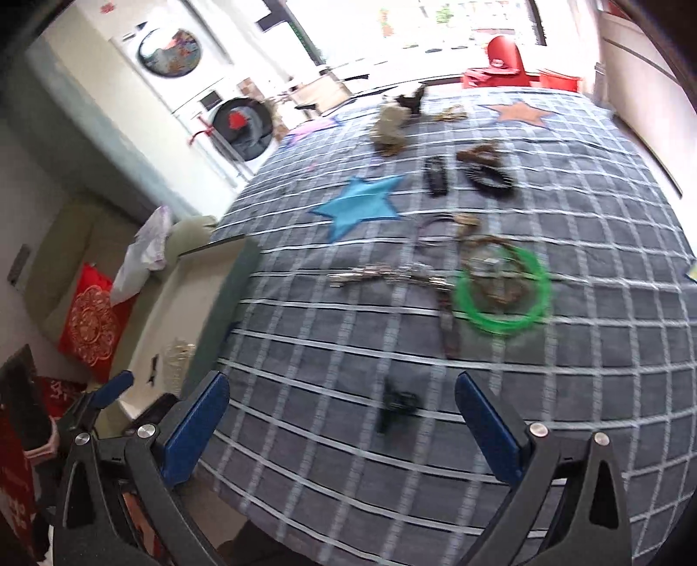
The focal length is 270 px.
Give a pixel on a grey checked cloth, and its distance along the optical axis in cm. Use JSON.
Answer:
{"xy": [392, 457], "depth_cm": 16.1}

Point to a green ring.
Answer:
(501,290)

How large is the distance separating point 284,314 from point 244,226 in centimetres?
23.0

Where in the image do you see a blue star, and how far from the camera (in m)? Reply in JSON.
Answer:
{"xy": [360, 205], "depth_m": 0.316}

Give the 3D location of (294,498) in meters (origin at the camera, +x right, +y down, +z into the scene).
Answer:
(-0.037, 0.161, 0.168)

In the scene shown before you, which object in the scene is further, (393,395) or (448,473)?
(393,395)

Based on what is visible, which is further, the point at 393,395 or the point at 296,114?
the point at 296,114

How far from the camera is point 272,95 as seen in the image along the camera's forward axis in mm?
1513

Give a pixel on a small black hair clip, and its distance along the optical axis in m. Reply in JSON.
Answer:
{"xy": [394, 403], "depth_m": 0.180}

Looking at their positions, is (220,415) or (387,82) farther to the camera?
(387,82)

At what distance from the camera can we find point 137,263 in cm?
70.5

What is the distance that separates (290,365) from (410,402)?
115mm

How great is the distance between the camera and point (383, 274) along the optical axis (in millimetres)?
245

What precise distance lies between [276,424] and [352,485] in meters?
0.087

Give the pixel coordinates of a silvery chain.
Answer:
(384, 273)

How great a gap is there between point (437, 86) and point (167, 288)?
6.850 feet

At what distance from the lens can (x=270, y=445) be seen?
0.666 ft

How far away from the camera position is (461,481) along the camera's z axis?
0.131 meters

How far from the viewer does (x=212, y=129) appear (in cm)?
101.4

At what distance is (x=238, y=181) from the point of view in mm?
1512

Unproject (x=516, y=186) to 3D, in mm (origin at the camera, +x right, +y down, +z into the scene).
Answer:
(191, -120, 227)

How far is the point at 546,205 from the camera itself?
7.90 inches
